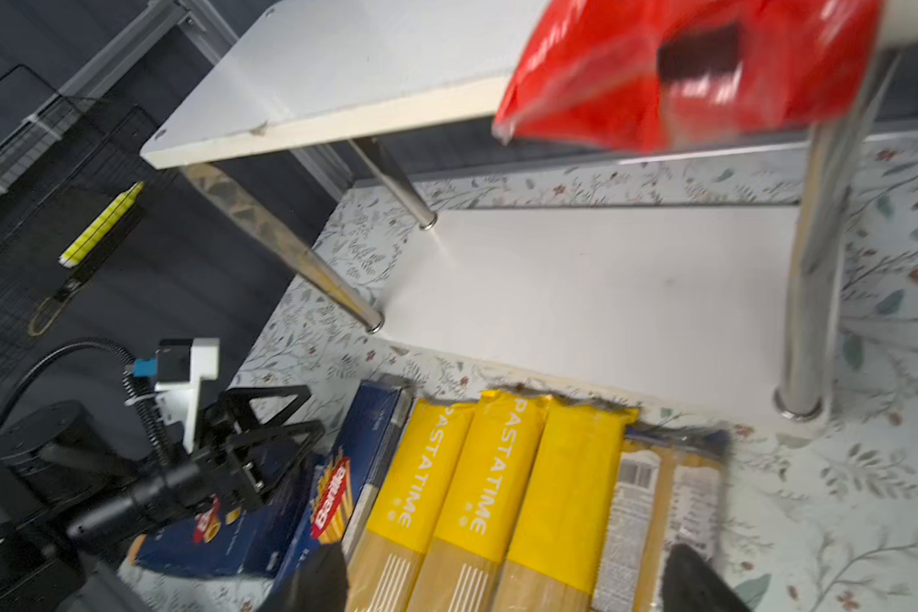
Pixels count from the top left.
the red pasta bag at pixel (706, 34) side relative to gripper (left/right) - Right.
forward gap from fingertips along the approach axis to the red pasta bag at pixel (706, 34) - 46 mm.
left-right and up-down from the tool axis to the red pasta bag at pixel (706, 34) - 44 mm right, then 95 mm up.
